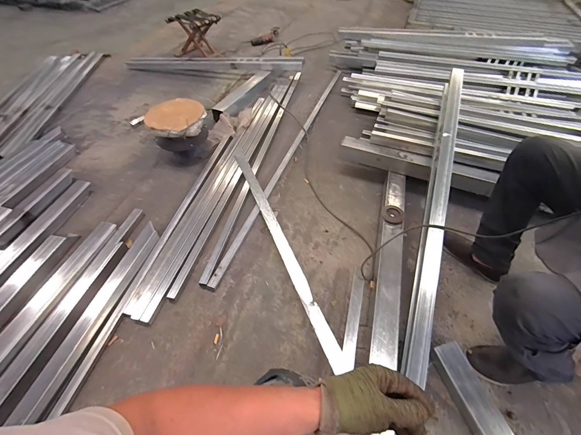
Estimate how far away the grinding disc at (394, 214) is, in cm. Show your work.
Endpoints: (382, 215), (404, 215)
Physical span ≈ 9.1 cm
Span in pixels = 404 - 382 = 22 px
Focal length ≈ 290 px
Distance from the camera = focal length * physical span / span in pixels = 290 * 9.1 / 22 = 120.0 cm
